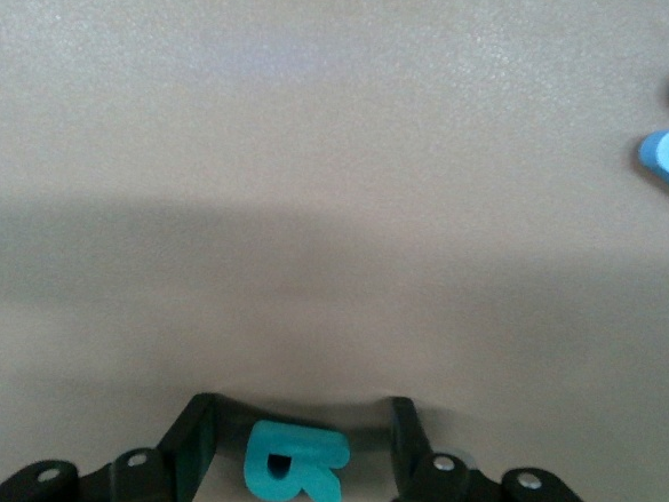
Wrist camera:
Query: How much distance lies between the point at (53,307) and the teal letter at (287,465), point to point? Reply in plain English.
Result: The estimated distance from the teal letter at (287,465) to the point at (53,307) is 9.3 centimeters.
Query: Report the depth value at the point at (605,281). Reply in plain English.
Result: From where the picture was taken, the point at (605,281) is about 13.8 centimeters away.
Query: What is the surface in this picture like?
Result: It is a plain, greyish-beige surface with a slightly speckled sheen and soft shadows across it.
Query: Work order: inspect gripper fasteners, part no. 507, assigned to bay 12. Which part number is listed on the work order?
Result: Part no. 507
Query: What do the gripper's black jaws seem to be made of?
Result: Black plastic, with metal screws
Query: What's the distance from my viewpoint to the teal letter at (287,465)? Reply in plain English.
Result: Relative to the camera, the teal letter at (287,465) sits at a depth of 14.9 centimeters.
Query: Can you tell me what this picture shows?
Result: A teal letter R sits between the black jaws of a gripper on a plain pale surface, with part of a blue object at the right edge.
